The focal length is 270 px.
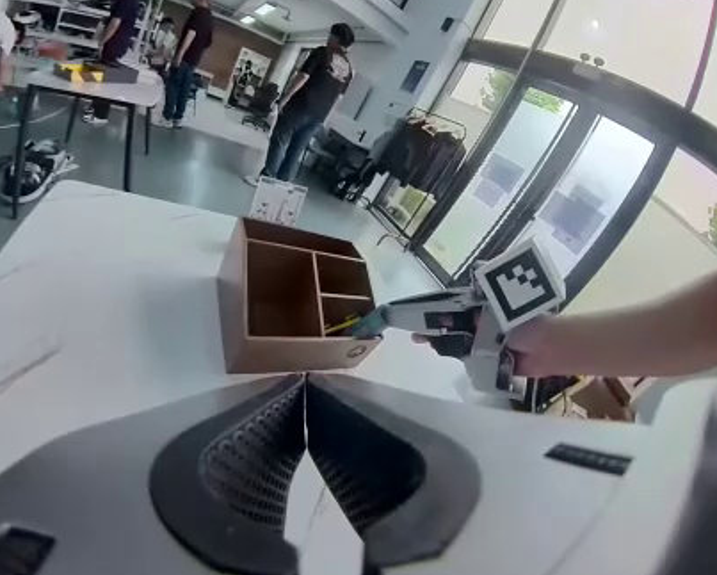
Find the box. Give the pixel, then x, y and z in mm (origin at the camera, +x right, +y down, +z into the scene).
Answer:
[298, 299], at (-84, 19, 374)

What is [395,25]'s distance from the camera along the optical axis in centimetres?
282.2

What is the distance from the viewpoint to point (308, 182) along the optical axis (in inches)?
130.69

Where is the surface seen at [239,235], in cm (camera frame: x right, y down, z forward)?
(-14.2, -6.0, 29.7)

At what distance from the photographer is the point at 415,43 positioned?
285.5cm

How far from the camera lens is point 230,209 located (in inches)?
76.04

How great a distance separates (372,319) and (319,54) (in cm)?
239.5

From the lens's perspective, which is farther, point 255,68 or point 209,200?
point 255,68

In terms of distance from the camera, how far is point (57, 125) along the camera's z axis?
1.163 m

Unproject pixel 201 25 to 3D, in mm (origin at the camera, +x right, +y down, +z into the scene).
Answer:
(-1521, -2751, 1712)

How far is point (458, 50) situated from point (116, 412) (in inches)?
165.76

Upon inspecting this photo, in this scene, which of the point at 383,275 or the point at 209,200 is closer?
the point at 209,200

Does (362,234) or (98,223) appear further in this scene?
(362,234)

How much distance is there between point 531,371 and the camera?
0.935 ft

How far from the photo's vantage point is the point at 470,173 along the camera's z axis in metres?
2.815

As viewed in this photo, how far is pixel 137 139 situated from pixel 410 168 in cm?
289.6

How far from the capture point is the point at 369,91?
3479mm

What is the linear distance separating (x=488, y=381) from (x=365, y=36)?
17.200ft
